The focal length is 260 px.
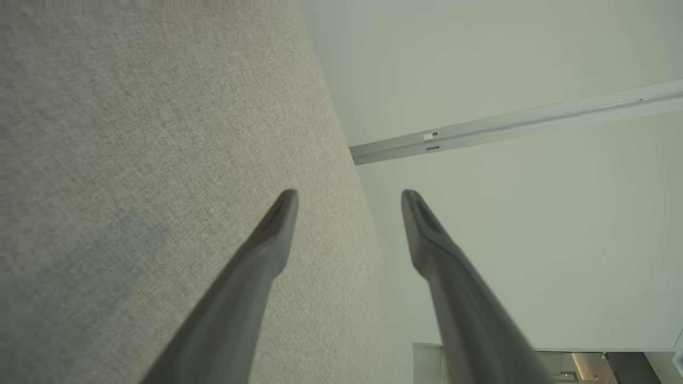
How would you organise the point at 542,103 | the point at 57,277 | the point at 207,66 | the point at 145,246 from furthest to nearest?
1. the point at 542,103
2. the point at 207,66
3. the point at 145,246
4. the point at 57,277

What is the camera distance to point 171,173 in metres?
0.140

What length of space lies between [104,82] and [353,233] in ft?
0.988

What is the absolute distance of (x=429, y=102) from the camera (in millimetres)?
593

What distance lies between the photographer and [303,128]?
0.279 meters

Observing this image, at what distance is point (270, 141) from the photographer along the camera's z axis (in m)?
0.221

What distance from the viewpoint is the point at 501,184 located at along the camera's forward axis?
2.155 ft

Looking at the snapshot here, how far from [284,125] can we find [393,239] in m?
0.691

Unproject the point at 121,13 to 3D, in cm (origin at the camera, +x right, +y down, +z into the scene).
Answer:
(-11.1, -8.7, 12.5)

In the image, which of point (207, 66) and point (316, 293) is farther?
point (316, 293)

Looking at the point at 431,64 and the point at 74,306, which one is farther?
the point at 431,64

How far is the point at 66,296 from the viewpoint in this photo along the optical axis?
0.096 metres

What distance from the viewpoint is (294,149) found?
0.254m

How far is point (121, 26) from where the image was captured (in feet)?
0.411

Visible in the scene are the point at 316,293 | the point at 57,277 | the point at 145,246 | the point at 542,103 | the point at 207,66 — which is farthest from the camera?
the point at 542,103

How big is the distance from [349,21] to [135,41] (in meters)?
0.513

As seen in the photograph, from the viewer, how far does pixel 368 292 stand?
15.03 inches

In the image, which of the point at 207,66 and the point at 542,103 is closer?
the point at 207,66

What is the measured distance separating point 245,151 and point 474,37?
1.713 feet

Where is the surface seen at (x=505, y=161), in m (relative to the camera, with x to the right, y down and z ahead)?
(0.396, -0.055, 0.623)

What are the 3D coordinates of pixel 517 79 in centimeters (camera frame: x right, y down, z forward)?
(36.1, -21.4, 52.0)

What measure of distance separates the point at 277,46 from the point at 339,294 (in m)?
0.272

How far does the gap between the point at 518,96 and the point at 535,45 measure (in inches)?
3.84
